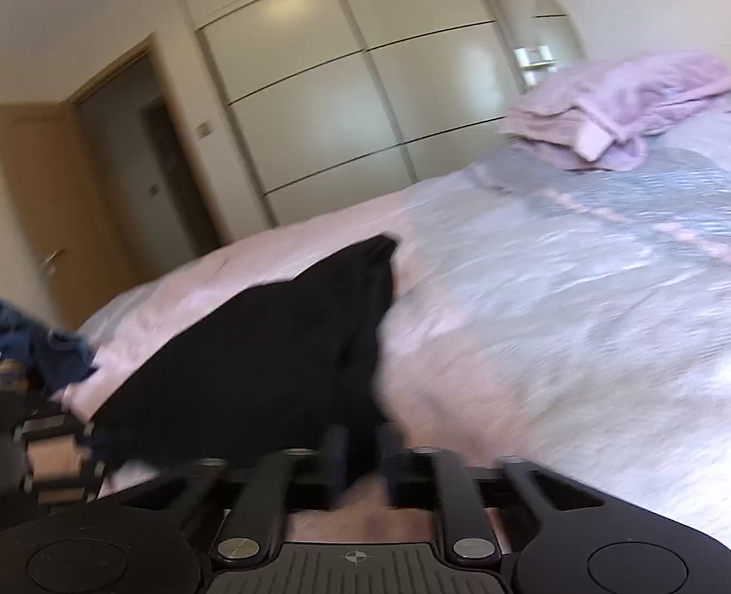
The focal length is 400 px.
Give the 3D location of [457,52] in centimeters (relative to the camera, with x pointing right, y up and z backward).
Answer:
(49.7, 132.6, -181.9)

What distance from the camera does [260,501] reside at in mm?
68

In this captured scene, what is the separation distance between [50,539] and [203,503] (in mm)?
32

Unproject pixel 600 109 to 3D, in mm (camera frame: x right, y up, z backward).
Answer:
(474, 393, -642)

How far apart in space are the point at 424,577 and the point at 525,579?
0.59 inches

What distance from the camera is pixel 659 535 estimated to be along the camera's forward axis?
0.046 meters

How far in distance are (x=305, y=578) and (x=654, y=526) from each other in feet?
0.203

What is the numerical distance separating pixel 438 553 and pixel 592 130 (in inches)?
33.10

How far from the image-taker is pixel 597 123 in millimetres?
651

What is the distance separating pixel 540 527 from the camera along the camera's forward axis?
5.6 cm

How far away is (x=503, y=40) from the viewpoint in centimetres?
176.2

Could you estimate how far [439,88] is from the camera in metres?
1.898

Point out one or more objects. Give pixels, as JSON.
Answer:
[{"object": "garment", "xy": [270, 368]}]

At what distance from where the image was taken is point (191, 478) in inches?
2.91

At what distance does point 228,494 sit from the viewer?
7.6 centimetres
